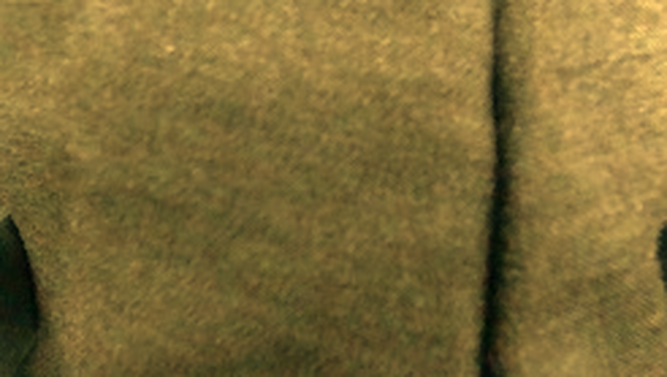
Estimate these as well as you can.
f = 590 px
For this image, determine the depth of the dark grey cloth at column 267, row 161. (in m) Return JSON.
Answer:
{"answer_m": 0.085}
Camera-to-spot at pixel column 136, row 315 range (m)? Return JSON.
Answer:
{"answer_m": 0.085}
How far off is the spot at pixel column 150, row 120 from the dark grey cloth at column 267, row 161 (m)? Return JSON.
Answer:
{"answer_m": 0.018}
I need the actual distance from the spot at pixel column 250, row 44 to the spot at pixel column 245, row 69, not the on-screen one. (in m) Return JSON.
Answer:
{"answer_m": 0.004}
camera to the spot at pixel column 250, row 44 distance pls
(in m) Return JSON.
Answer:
{"answer_m": 0.085}
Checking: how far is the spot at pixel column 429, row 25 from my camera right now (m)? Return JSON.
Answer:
{"answer_m": 0.089}
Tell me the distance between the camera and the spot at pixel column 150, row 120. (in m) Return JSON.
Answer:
{"answer_m": 0.082}
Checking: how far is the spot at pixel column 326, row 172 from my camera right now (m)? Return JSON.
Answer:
{"answer_m": 0.087}
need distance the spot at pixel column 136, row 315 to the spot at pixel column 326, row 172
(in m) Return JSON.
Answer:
{"answer_m": 0.035}
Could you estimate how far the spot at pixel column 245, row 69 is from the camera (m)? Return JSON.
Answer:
{"answer_m": 0.084}
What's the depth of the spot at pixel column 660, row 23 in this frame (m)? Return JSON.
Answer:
{"answer_m": 0.094}
